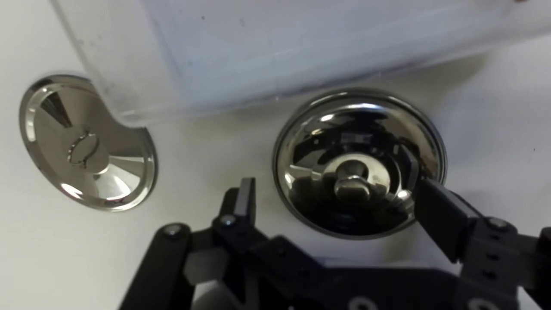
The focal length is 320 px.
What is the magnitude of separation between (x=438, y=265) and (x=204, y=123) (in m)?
0.174

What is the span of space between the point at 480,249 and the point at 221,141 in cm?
14.4

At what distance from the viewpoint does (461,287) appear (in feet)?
0.266

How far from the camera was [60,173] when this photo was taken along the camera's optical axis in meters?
0.236

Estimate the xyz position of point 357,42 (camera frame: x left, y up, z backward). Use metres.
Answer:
(-0.039, 0.055, -0.152)

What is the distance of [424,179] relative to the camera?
0.526ft

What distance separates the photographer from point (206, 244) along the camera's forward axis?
112mm

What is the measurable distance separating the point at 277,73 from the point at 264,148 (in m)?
0.047

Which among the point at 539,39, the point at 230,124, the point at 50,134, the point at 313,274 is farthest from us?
the point at 50,134

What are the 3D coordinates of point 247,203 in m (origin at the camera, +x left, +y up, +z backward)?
(0.012, -0.019, -0.131)

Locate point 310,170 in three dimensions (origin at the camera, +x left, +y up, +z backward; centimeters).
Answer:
(-2.0, -0.8, -18.9)

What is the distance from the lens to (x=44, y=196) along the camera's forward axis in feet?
0.834

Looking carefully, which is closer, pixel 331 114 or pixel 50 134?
pixel 331 114

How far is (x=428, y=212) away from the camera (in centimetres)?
15.0

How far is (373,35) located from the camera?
0.491ft

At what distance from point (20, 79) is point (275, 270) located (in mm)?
225

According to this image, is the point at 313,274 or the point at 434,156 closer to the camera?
the point at 313,274

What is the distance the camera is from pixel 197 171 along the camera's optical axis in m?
0.211

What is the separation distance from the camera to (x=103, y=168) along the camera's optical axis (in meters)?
0.225

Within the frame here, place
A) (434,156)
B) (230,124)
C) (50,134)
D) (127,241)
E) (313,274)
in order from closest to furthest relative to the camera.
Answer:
(313,274)
(434,156)
(230,124)
(50,134)
(127,241)

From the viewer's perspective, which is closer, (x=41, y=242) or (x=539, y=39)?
(x=539, y=39)

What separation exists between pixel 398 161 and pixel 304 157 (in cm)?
5.2

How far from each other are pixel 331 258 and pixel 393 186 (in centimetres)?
7.3
